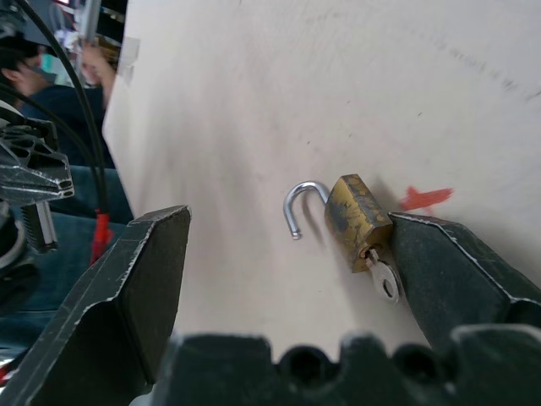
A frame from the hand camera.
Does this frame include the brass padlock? Yep.
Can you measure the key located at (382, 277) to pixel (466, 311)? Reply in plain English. 2.8 centimetres or so.
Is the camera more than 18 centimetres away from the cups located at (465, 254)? I don't see any cups in this image.
